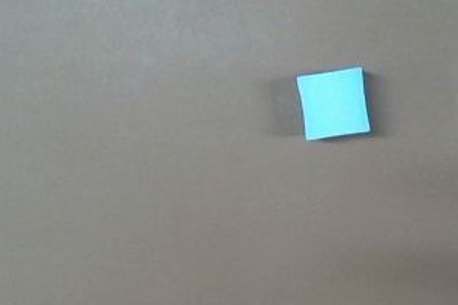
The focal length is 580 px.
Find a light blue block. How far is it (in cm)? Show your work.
Position in the image: (332, 104)
Edge pixels: (329, 72), (339, 138)
Size in pixels = √((339 − 329)² + (138 − 72)²) = 67 px
Actual size ≈ 6.2 cm
Distance from the camera = focal length × actual size / size in pixels = 580 × 6.2 / 67 = 53.7 cm
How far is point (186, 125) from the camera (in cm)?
61.6
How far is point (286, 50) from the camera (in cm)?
59.5
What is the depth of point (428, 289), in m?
0.639
